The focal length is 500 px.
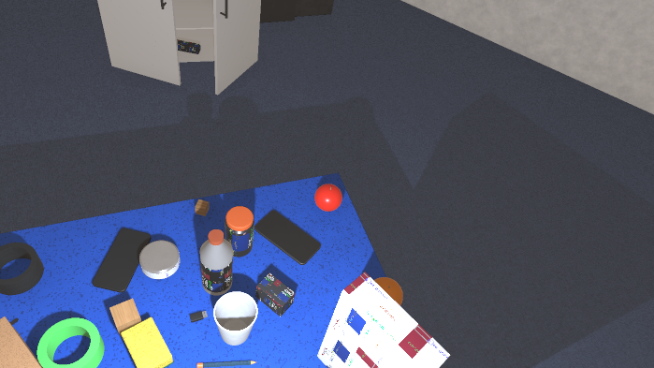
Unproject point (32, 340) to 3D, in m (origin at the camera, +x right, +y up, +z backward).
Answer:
(-0.585, -0.310, -1.003)

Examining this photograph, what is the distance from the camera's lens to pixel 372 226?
2.109 metres

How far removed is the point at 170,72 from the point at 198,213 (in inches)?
54.29

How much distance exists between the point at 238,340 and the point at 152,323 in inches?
7.00

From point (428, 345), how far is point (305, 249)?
0.485 m

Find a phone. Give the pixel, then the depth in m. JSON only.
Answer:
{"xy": [121, 260], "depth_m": 1.128}

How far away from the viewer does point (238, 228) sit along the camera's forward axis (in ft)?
3.580

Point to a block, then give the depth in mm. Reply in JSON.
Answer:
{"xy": [125, 315], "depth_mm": 1015}

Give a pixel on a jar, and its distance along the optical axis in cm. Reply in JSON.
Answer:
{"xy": [239, 229], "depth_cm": 109.6}

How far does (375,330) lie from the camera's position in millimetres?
815

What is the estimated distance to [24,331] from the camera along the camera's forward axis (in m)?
1.010

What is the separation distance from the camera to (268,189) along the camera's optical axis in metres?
1.326

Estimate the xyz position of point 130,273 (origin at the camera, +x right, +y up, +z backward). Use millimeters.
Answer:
(-434, -198, -1112)

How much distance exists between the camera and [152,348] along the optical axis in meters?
0.992

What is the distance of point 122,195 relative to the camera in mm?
2013

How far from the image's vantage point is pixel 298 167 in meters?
2.248

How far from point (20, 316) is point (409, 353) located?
0.793 metres
